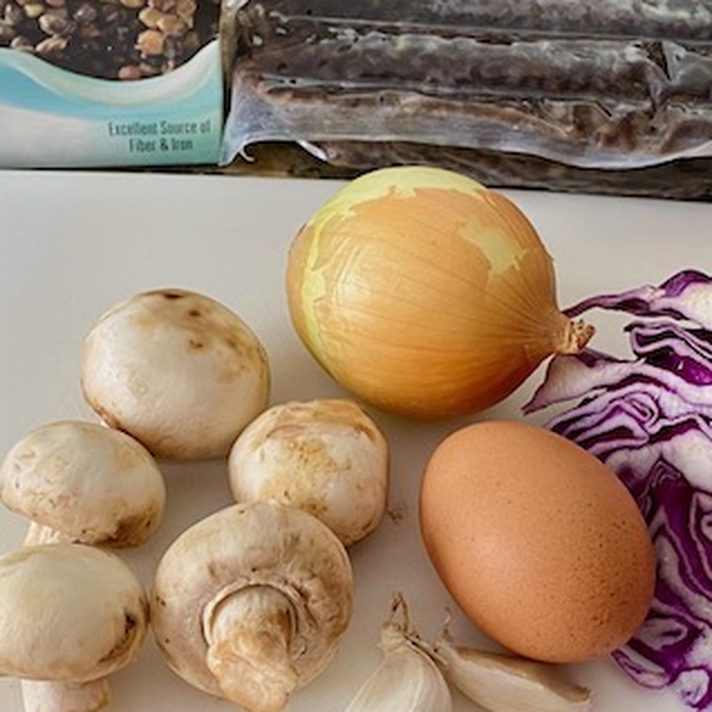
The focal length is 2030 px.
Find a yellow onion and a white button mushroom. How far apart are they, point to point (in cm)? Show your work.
Yellow onion: at (426, 294), depth: about 44.9 cm
White button mushroom: at (251, 603), depth: about 41.1 cm
Difference in the image plane: about 7.3 cm
Depth difference = 44.9 - 41.1 = 3.8 cm
Total distance = sqrt(difference in the image plane^2 + depth difference^2) = sqrt(7.3^2 + 3.8^2) = 8.2 cm
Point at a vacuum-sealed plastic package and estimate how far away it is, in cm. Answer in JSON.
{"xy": [551, 34], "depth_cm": 52.7}
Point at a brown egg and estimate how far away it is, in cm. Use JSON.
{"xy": [536, 540], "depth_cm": 41.5}
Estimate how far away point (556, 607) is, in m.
0.415
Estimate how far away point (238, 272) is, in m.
0.513
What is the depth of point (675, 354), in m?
0.449
